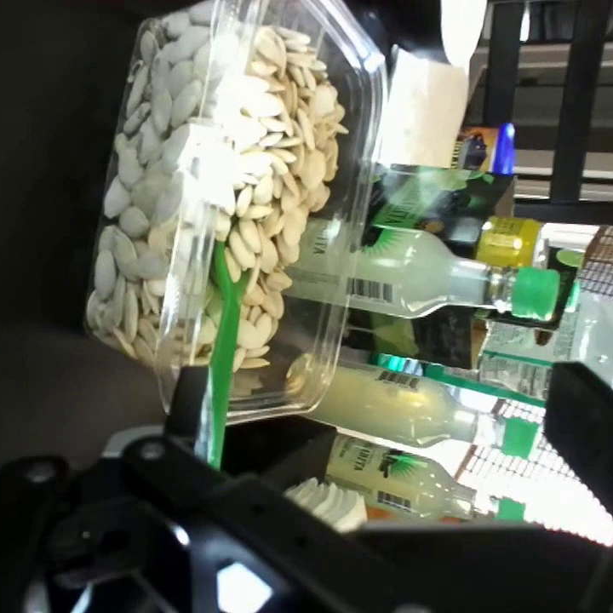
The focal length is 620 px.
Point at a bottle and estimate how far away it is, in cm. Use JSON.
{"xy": [391, 405], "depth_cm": 41.1}
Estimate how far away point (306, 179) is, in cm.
29.9
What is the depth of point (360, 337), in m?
0.478
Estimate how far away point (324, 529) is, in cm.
8.7
